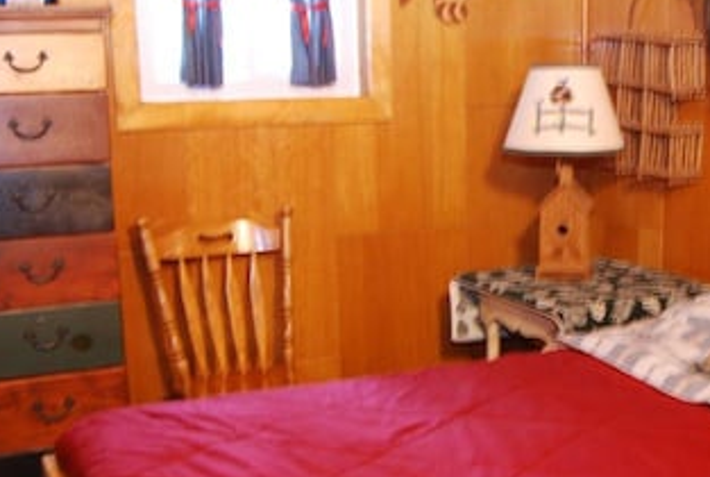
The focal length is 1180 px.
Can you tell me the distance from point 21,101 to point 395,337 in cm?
161

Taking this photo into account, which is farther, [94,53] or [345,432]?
[94,53]

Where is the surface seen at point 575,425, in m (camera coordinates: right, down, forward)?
(0.50, 0.43, 2.66)

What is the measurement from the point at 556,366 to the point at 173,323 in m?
1.33

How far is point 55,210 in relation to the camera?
3.51m

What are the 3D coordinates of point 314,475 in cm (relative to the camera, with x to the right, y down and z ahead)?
(-8, 49, 245)

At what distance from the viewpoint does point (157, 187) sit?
399 centimetres

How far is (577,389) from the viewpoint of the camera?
9.60ft

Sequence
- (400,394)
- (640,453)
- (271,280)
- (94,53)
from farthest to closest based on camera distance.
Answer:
1. (271,280)
2. (94,53)
3. (400,394)
4. (640,453)

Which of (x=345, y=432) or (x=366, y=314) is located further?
(x=366, y=314)

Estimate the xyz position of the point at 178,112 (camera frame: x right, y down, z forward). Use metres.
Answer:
(-0.59, -0.42, 3.98)

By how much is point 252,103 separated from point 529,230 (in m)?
1.18

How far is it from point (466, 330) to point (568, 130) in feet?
2.64

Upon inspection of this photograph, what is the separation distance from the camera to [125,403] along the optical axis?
3.65 metres

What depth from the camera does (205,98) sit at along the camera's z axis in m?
4.07

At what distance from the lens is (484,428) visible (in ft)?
8.81

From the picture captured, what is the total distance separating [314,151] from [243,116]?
27 cm

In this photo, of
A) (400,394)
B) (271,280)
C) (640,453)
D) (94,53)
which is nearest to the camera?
(640,453)

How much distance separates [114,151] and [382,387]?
4.63 ft

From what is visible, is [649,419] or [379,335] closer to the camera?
[649,419]

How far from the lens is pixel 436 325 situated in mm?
4406

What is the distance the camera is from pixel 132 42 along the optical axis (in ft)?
12.8

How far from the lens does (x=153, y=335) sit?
159 inches
